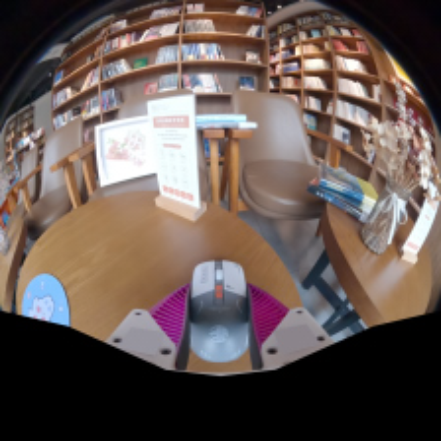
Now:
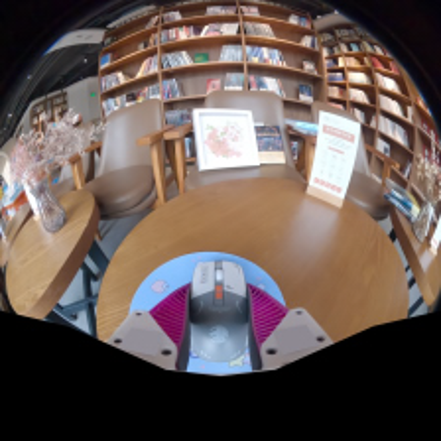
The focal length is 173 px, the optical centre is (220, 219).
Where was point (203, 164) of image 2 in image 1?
[104, 179]
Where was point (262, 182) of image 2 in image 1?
[120, 198]
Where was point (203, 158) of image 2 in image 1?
[104, 173]
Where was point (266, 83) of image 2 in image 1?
[201, 80]
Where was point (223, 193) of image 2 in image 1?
[79, 218]
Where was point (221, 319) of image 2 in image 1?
moved
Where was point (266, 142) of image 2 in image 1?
hidden
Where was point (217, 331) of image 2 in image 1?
moved
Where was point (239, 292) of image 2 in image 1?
moved
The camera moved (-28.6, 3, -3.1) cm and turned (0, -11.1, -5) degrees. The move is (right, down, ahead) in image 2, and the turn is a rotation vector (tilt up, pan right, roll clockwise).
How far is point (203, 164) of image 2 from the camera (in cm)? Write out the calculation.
In image 1: (104, 179)
Lens distortion: too large to triangulate
Depth by eye ≈ 72.1 cm
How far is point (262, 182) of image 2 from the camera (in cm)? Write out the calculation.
In image 1: (120, 198)
Lens distortion: too large to triangulate
Depth by eye ≈ 45.4 cm
